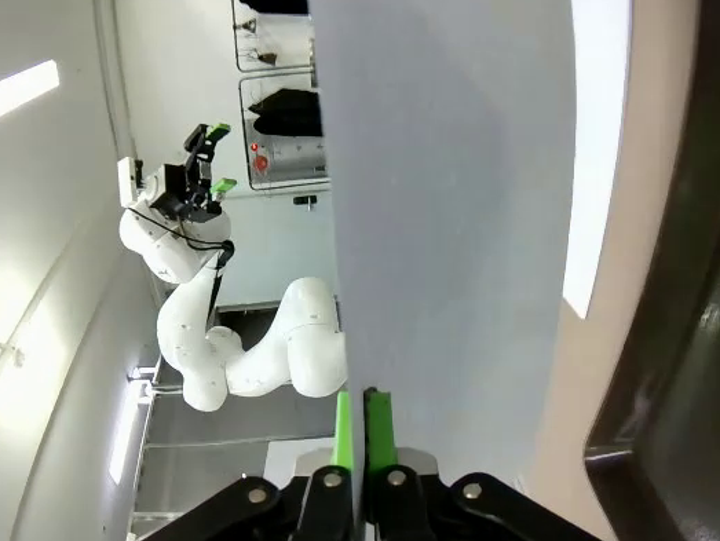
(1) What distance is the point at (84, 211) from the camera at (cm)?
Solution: 324
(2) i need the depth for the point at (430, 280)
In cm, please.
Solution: 14
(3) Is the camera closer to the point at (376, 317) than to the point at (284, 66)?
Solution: Yes
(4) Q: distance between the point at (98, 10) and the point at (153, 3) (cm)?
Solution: 49
